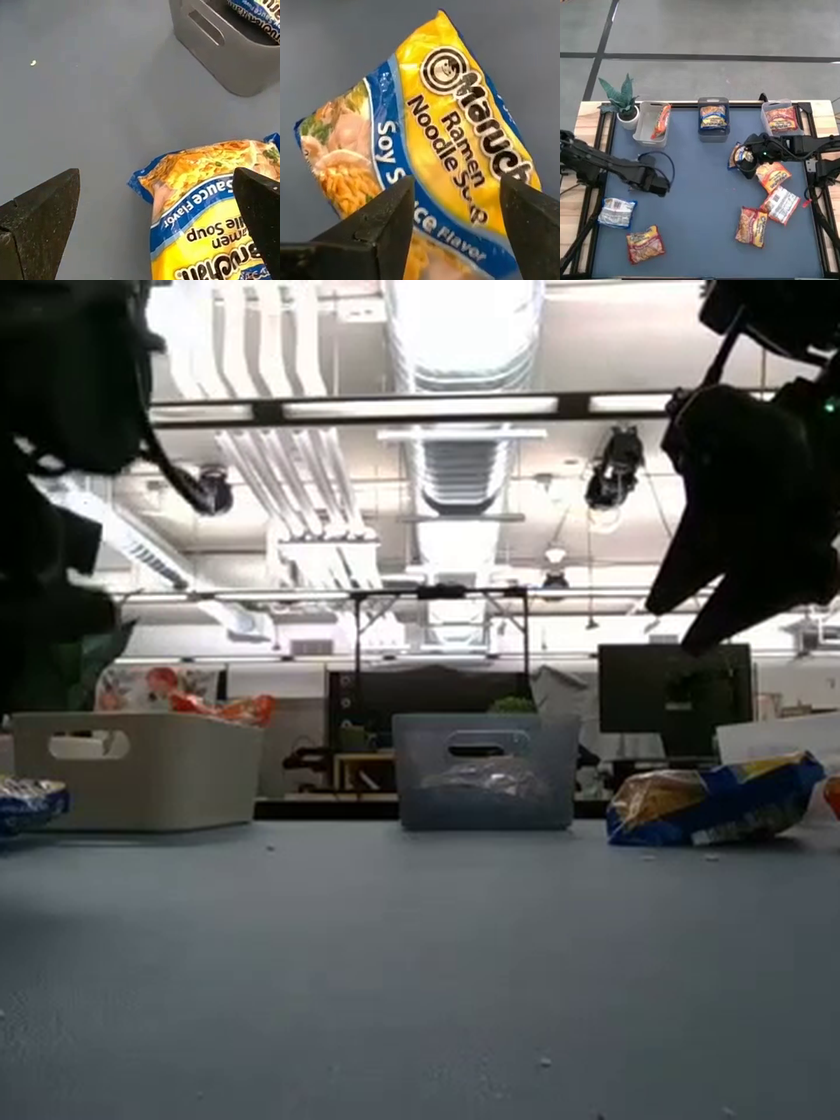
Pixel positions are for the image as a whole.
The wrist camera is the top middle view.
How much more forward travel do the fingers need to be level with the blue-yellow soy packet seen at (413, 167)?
1.5 centimeters
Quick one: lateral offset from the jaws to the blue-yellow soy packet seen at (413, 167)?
left: 1.9 centimeters
